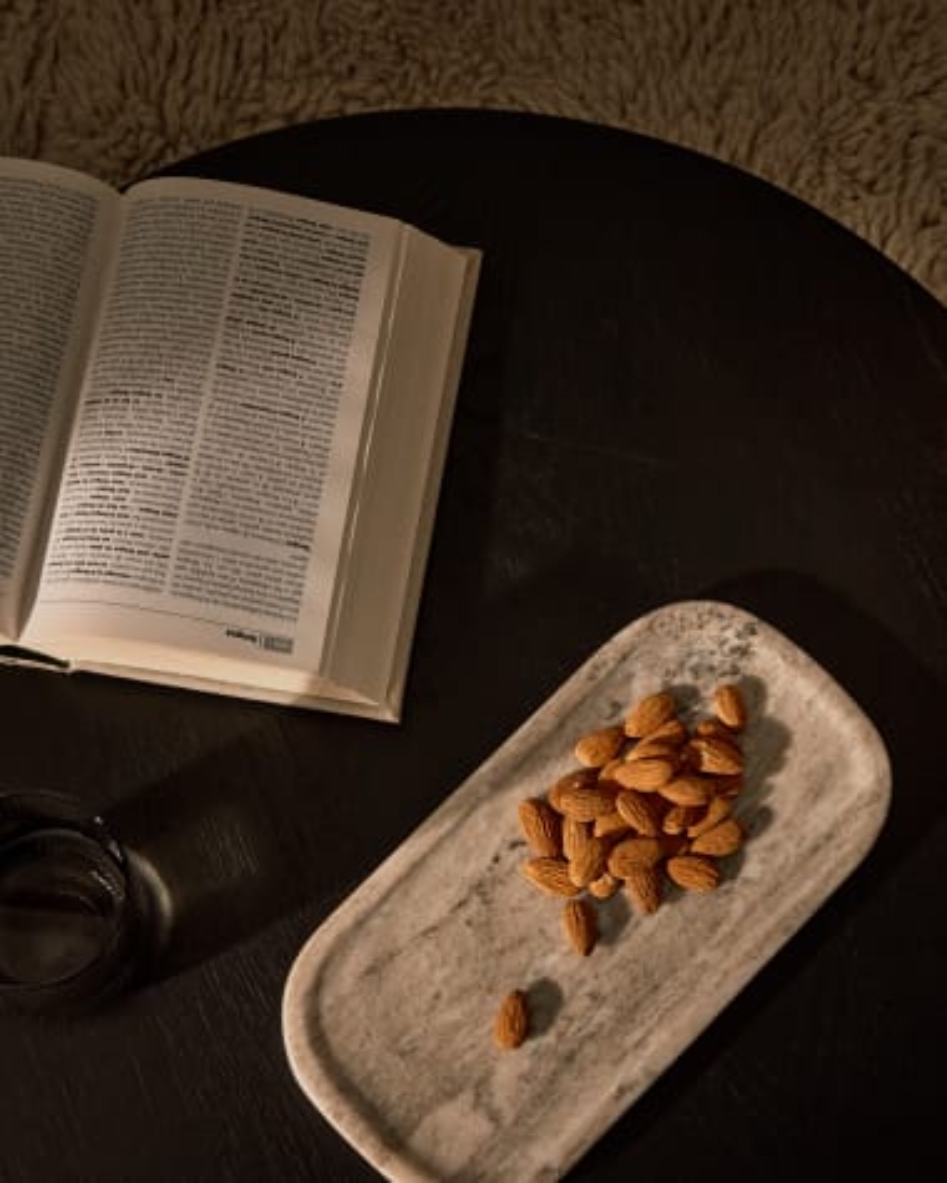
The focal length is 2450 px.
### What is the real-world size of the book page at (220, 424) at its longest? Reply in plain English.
19.4 cm, roughly.

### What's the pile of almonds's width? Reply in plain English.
Looks like 7.6 cm.

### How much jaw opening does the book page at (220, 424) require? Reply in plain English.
11.7 cm, roughly.

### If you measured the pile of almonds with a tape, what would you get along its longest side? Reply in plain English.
It's 17.5 cm long.

